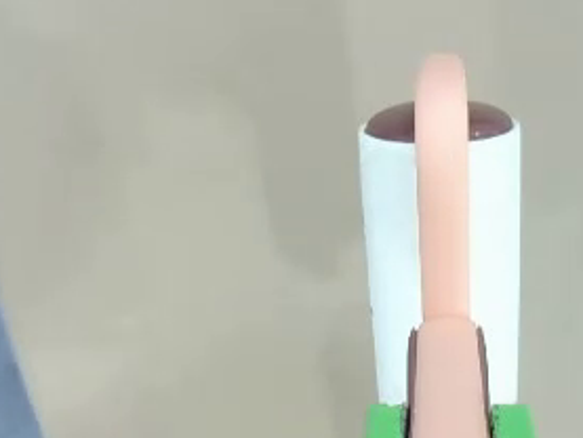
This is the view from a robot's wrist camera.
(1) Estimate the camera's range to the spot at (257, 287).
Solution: 34.1 centimetres
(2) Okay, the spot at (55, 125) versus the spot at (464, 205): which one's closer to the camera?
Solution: The spot at (464, 205)
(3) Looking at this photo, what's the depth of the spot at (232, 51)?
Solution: 32.7 centimetres
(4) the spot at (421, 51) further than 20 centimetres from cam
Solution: Yes
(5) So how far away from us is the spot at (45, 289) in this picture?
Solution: 32.4 centimetres
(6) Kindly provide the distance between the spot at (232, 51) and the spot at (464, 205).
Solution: 18.9 centimetres
